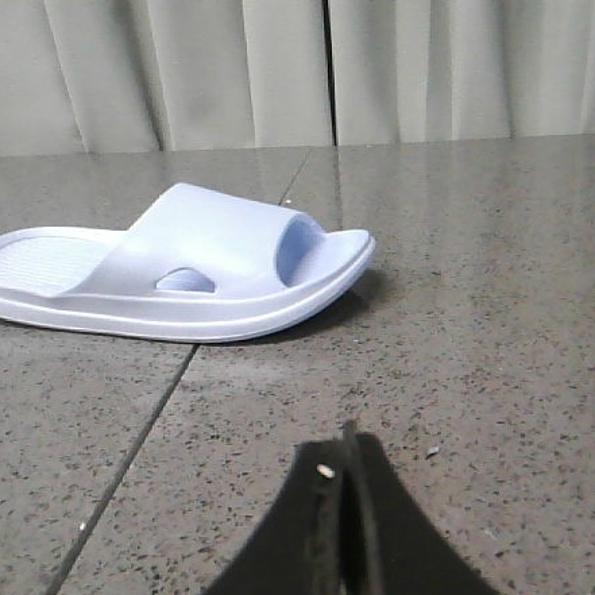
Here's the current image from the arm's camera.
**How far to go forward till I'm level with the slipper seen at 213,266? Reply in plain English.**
The approach-axis offset between the TCP and the slipper seen at 213,266 is 0.230 metres.

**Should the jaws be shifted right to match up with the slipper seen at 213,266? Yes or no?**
No.

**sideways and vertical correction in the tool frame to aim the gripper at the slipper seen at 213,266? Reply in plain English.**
To center the slipper seen at 213,266 on the tool axis, the gripper moves 0.063 metres left and 0.029 metres down.

